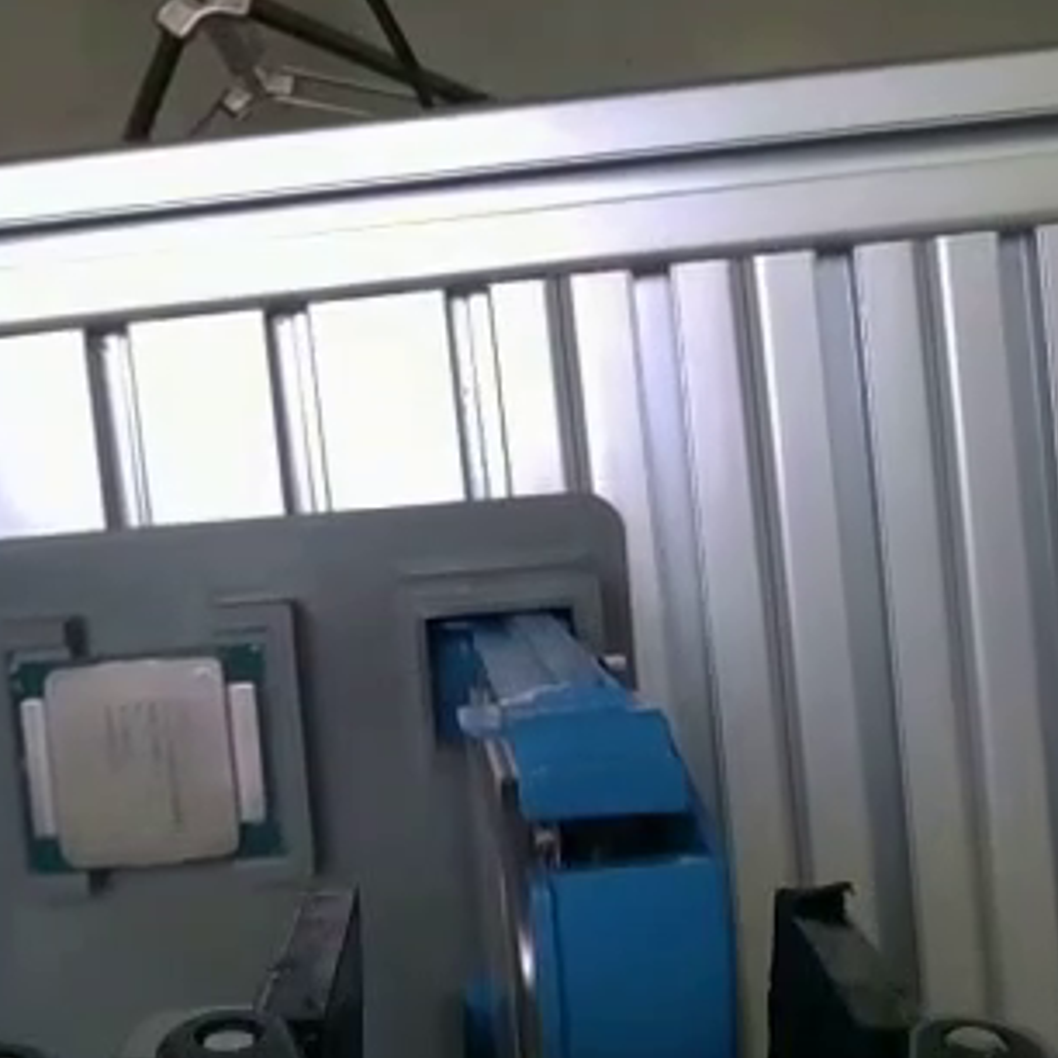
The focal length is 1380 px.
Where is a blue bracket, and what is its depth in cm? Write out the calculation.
Location: (634, 931)
Opposite edges: (529, 879), (711, 824)
Span in pixels = √((711 − 529)² + (879 − 824)²) = 190 px
True span ≈ 2.1 cm
Distance from the camera = focal length × true span ÷ span in pixels = 1380 × 2.1 ÷ 190 = 15.3 cm
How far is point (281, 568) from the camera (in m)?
0.29
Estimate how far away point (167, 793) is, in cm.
27.6
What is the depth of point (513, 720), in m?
0.17
